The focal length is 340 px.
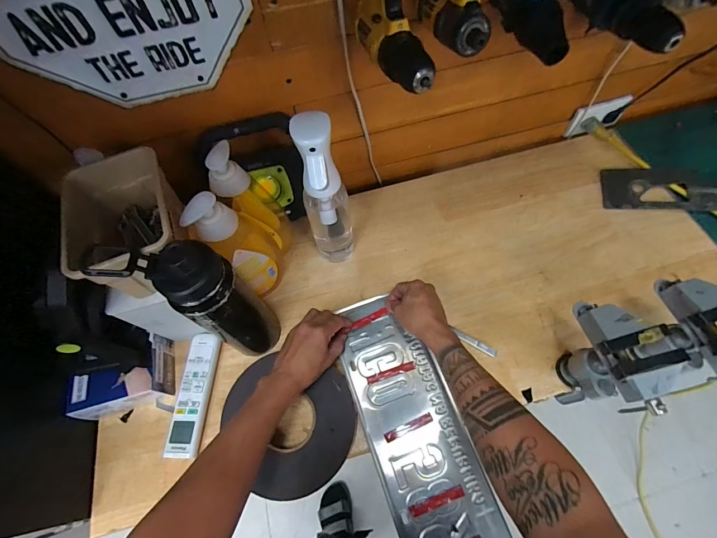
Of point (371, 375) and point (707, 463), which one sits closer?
point (371, 375)

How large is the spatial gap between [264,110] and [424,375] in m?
0.483

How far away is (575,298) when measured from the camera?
0.566 meters

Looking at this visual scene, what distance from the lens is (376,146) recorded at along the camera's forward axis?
2.166 feet

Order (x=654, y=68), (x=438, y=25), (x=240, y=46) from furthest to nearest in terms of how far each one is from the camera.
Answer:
(x=654, y=68) > (x=240, y=46) > (x=438, y=25)

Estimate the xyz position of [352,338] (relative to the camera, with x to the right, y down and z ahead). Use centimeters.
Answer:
(-0.9, 11.0, 53.8)

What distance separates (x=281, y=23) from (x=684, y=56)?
0.770m

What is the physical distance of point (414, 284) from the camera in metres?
0.476

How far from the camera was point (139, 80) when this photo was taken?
1.507 feet

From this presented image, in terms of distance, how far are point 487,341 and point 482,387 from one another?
0.642 ft

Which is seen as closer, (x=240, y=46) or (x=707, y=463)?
(x=240, y=46)

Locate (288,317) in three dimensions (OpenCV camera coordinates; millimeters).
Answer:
(-120, 83, 583)

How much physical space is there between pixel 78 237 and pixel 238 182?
192mm

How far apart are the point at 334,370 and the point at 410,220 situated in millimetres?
316

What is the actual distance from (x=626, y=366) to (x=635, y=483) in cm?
115.8

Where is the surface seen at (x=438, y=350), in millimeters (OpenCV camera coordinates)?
(96, 97, 409)

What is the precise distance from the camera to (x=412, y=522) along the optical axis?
450 millimetres

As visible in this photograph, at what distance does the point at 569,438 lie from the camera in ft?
3.994

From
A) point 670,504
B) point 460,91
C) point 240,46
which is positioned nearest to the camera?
point 240,46

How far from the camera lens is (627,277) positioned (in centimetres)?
57.7

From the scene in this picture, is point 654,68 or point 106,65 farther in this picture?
point 654,68

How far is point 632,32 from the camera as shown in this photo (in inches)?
15.86

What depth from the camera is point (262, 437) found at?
0.381m
